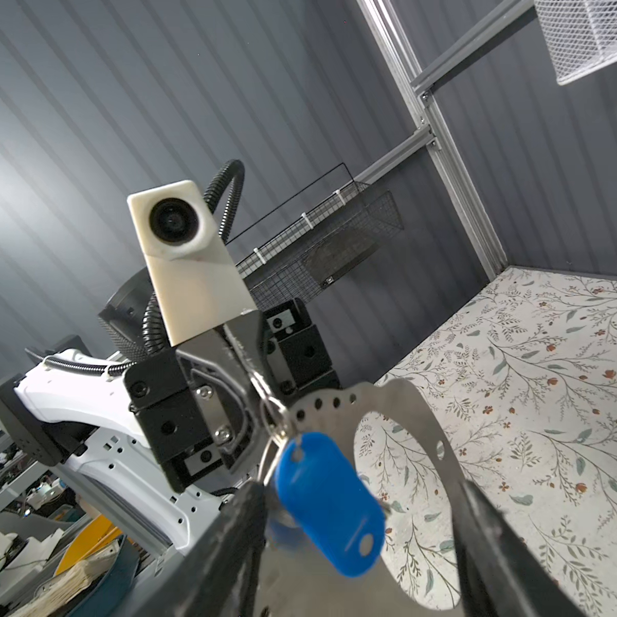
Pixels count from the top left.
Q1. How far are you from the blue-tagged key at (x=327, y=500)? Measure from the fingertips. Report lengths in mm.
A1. 8 millimeters

